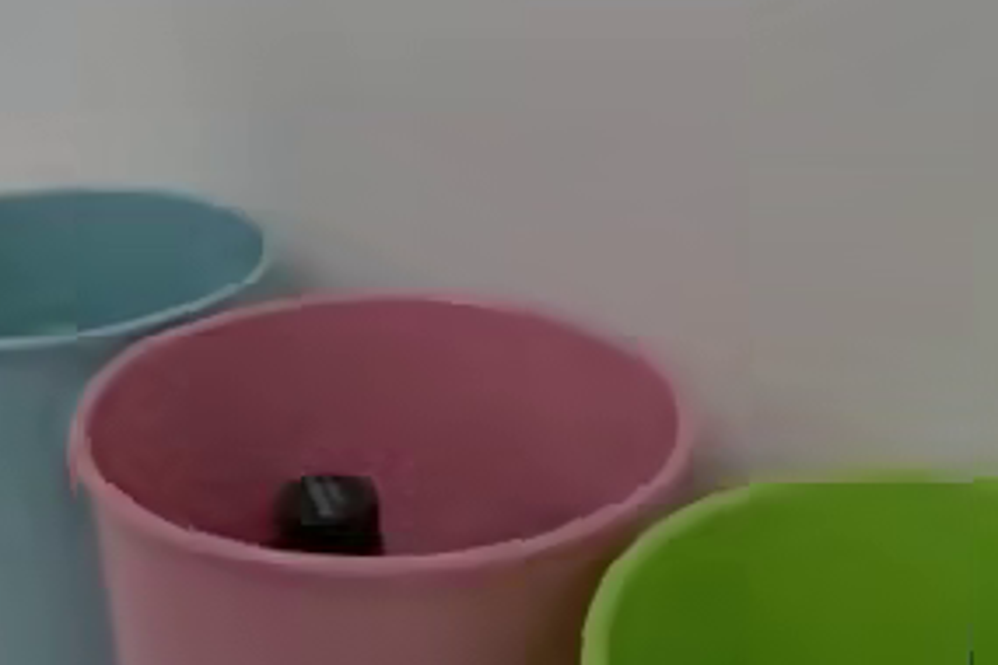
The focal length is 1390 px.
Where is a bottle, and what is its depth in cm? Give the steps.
Position in the image: (309, 512)
Edge pixels: (274, 514), (379, 514)
Size in pixels = 379 - 274 = 105 px
Real size: about 3.4 cm
Distance from the camera = focal length * real size / size in pixels = 1390 * 3.4 / 105 = 45.0 cm
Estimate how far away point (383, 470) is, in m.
0.455
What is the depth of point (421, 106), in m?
0.470
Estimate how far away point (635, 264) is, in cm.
42.7
